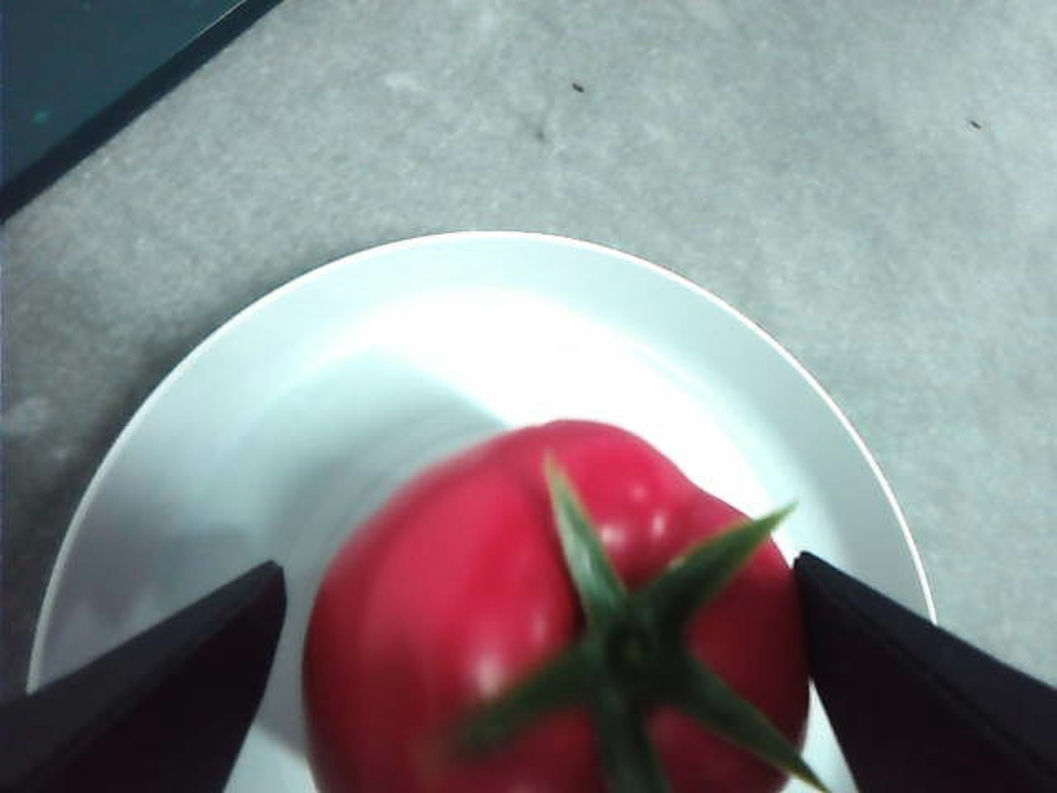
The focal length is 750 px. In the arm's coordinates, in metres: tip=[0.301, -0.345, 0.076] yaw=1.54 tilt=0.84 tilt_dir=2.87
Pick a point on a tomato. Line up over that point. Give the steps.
Tomato: pixel (446, 602)
Going straight down, the gripper lands at: (546, 577)
Offset right in the image ≈ -0.020 m
Offset up in the image ≈ -0.009 m
Image right, in the arm's axes = (cos(yaw), sin(yaw)) = (cos(1.54), sin(1.54)) = (0.031, 1.000)
Image up, in the arm's axes = (-sin(yaw), cos(yaw)) = (-1.000, 0.031)
Move = offset right * image right + offset up * image up = -0.020 * (0.031, 1.000) + (-0.009) * (-1.000, 0.031) = (0.008, -0.020) m
Goal = tip + move = (0.301, -0.345) + (0.008, -0.020) = (0.309, -0.365) m
Length of the move = sqrt(0.008^2 + (-0.020)^2) = 0.022 m
Lined up before moving (within 0.02 m)? 0.022 >= 0.02, so no
